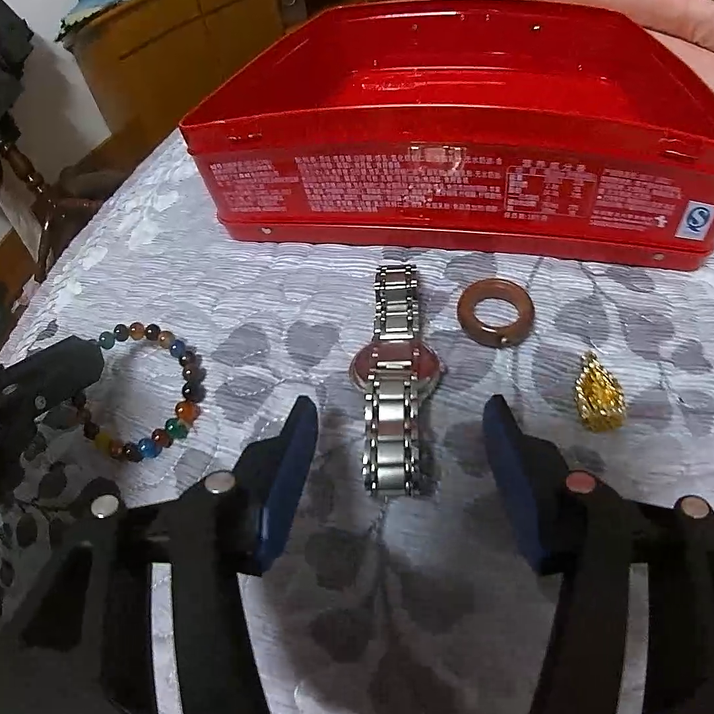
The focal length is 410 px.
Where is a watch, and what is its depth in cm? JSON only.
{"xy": [398, 370], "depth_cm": 13.1}
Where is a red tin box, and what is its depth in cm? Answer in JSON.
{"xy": [500, 126], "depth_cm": 12.3}
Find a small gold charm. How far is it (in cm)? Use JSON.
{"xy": [599, 394], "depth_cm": 12.4}
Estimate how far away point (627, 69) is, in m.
0.240
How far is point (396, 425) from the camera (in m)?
0.118
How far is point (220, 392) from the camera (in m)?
0.144
